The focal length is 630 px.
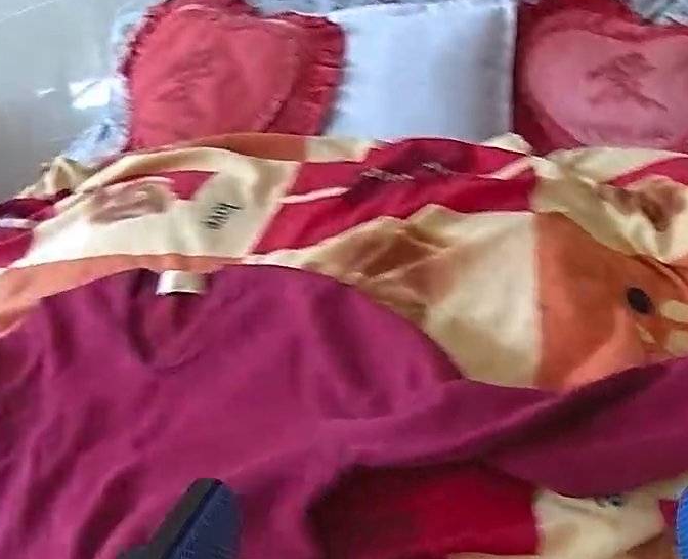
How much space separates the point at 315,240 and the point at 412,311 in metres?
0.156

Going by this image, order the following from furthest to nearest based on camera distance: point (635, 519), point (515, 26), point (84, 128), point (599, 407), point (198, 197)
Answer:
point (84, 128) > point (515, 26) > point (198, 197) > point (599, 407) > point (635, 519)

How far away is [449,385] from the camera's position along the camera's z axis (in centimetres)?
39.5

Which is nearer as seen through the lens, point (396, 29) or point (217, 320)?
point (217, 320)

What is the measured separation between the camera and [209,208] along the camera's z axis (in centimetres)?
68.2

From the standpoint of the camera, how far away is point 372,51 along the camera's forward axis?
0.949m

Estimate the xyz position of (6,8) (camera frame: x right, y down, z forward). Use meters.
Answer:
(-0.963, -0.739, 1.450)

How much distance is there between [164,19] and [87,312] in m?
0.739

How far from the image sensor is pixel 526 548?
34.3cm

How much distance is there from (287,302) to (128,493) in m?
0.195

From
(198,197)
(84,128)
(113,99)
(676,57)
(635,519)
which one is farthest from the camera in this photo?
(84,128)

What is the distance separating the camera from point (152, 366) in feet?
1.707

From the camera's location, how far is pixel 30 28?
1478mm

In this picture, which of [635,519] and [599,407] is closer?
[635,519]

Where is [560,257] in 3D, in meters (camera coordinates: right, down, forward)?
(0.182, -0.020, 0.512)

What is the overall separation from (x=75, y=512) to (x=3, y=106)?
160.7 cm

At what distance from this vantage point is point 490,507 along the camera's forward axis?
37.7 cm

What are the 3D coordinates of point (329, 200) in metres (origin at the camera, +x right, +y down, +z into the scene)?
(-0.016, -0.082, 0.652)

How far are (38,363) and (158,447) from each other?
17.8 cm

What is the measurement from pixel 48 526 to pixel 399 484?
273 mm

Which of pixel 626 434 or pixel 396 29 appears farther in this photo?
pixel 396 29

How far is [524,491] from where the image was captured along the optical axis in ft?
1.282

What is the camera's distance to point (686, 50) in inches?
33.32
